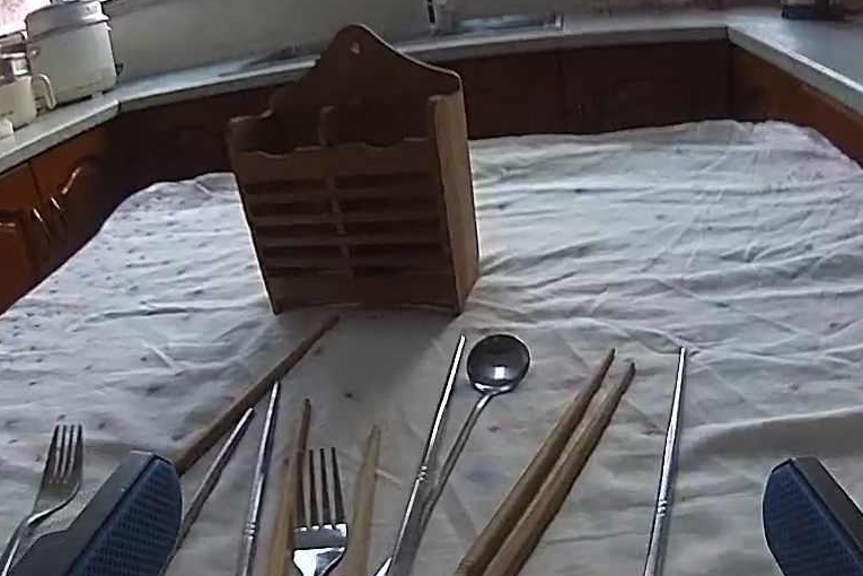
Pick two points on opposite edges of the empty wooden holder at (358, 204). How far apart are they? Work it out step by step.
Physical size ≈ 19.6 cm
Opposite edges: (338, 31), (364, 310)
Apparent size = √((364 − 338)² + (310 − 31)²) = 280 px
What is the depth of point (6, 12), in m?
1.866
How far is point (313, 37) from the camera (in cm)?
203.3
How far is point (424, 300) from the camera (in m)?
0.462
